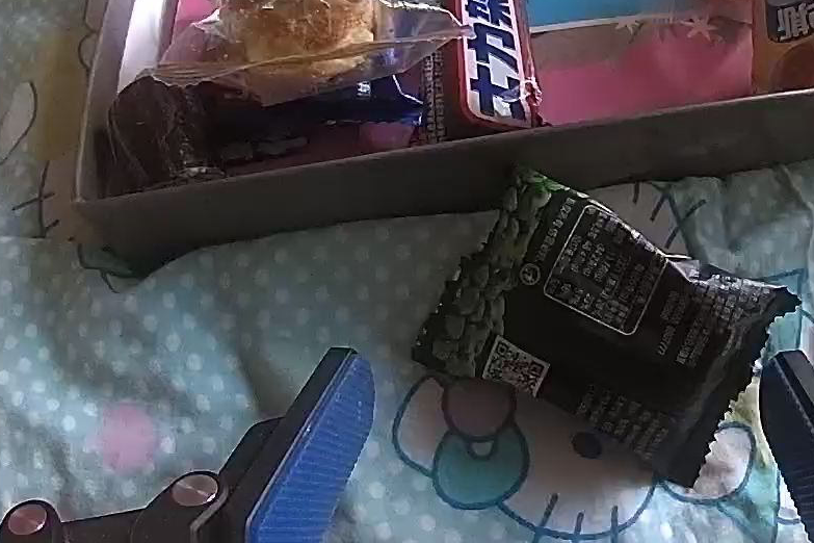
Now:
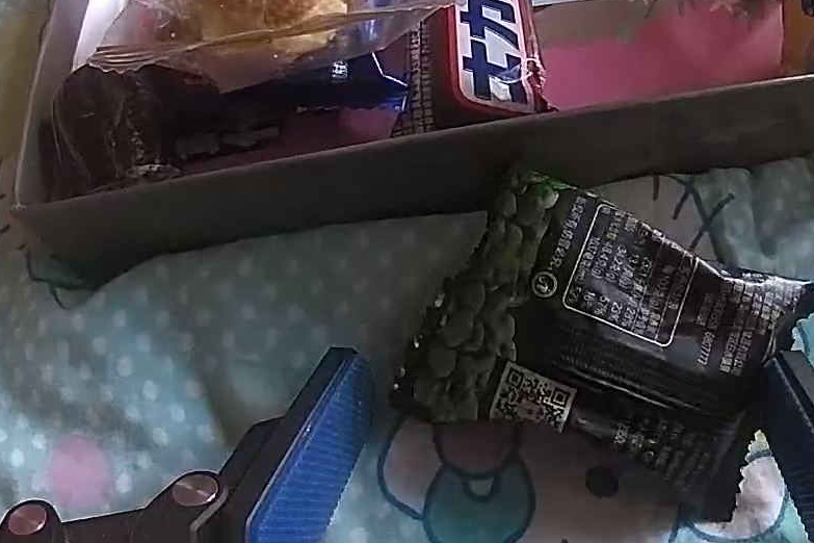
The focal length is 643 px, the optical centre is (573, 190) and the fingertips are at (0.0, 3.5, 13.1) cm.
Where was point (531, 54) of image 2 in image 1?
[529, 76]
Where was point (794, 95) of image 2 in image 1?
[761, 112]
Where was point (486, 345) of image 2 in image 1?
[484, 319]
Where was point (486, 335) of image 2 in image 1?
[485, 310]
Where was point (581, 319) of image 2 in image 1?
[557, 307]
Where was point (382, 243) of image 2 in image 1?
[400, 238]
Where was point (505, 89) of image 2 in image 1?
[506, 107]
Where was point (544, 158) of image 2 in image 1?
[540, 164]
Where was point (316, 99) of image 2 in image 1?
[343, 113]
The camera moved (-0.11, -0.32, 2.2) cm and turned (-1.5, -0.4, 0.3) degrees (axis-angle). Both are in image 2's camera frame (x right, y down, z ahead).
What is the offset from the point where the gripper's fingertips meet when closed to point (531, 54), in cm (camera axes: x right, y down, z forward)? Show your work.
Match in image 1: (529, 76)
Lens distortion: small
Corrected for the turn = (529, 76) rotated by (1.5, 0.4, -0.3) degrees = (533, 59)
Disparity in y = 59 - 54 = 5 px, too small to triangulate
Depth by eye ≈ 13.7 cm
Right of the camera = (x - centre x) × depth / focal length = (531 - 573) × 13.7 / 643 = -0.9 cm
Down from the camera = (y - centre y) × depth / focal length = (54 - 190) × 13.7 / 643 = -2.9 cm
Offset = (right, down, depth) - fingertips = (-0.9, -2.9, 13.7) - (0.0, 3.5, 13.1) = (-0.9, -6.4, 0.6) cm
If I closed now, would that point be between the fingertips? no
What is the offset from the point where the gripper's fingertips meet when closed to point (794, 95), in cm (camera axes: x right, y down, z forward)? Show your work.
Match in image 1: (761, 112)
Lens distortion: too large to triangulate
Depth by eye ≈ 13.2 cm
Right of the camera ≈ 4.8 cm
Down from the camera ≈ -2.1 cm
Offset = (right, down, depth) - fingertips = (4.8, -2.1, 13.2) - (0.0, 3.5, 13.1) = (4.8, -5.6, 0.1) cm
If I closed now, would that point be between the fingertips? no
